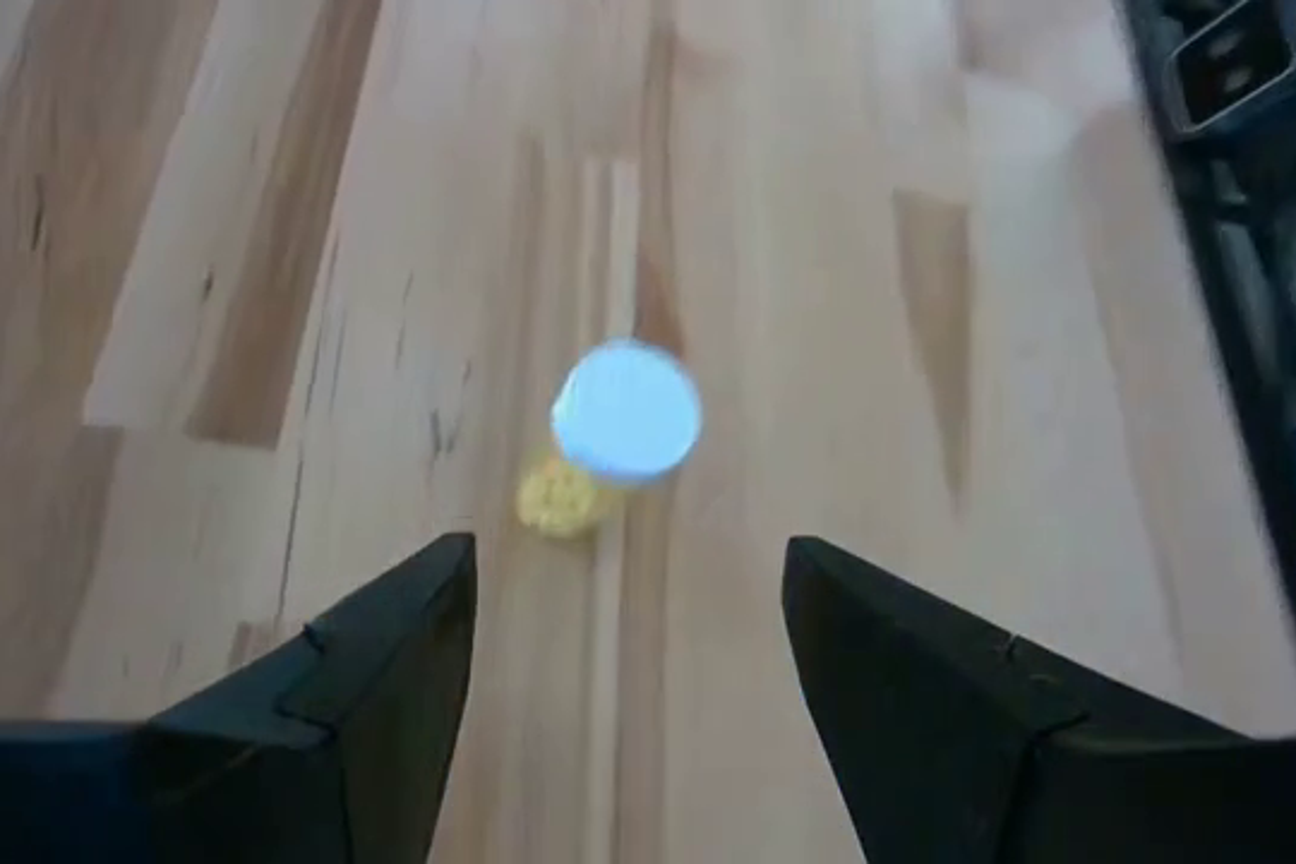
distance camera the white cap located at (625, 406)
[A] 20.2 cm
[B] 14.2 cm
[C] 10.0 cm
[B]
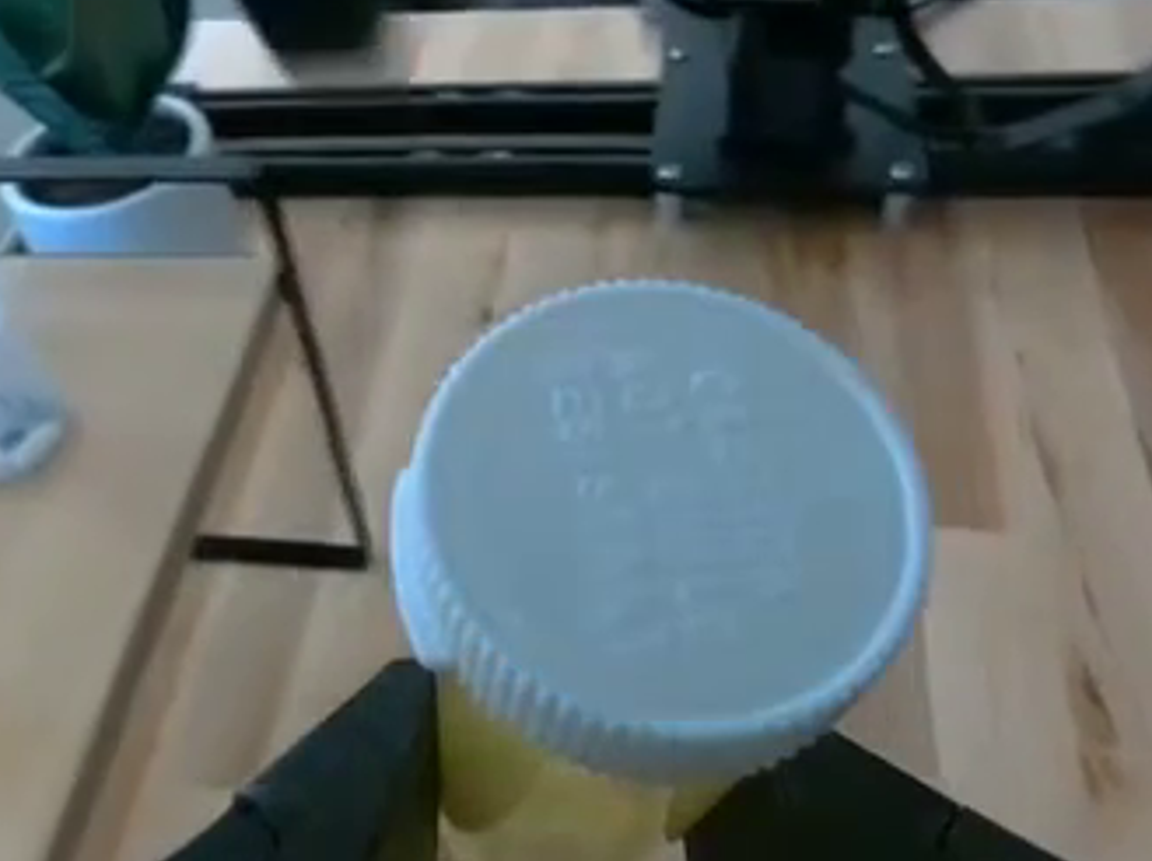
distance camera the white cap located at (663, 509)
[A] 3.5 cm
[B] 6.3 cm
[B]
